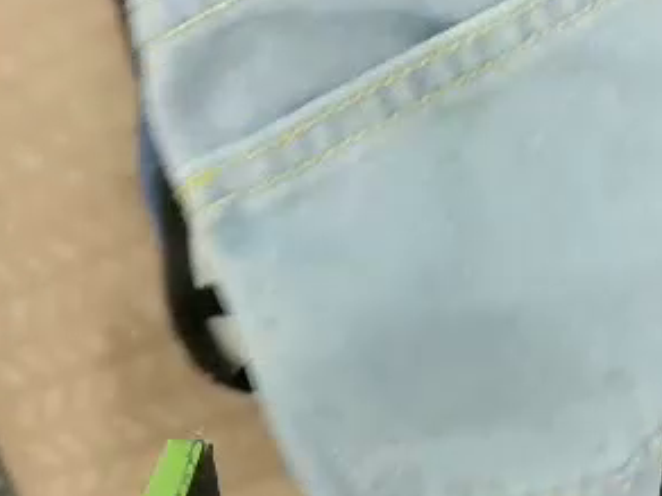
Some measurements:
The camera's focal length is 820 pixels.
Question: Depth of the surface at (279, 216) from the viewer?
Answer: 15.6 cm

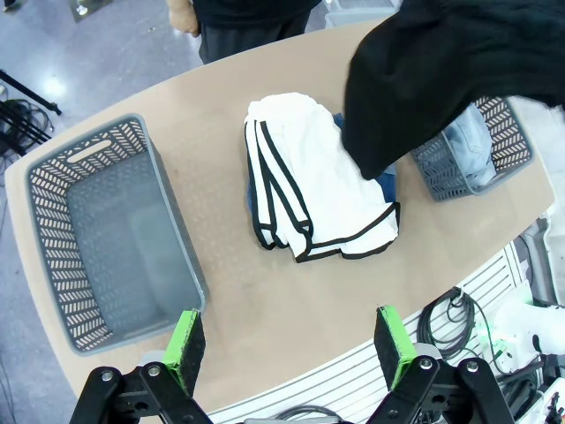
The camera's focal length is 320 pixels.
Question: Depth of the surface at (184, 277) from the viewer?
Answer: 50.6 cm

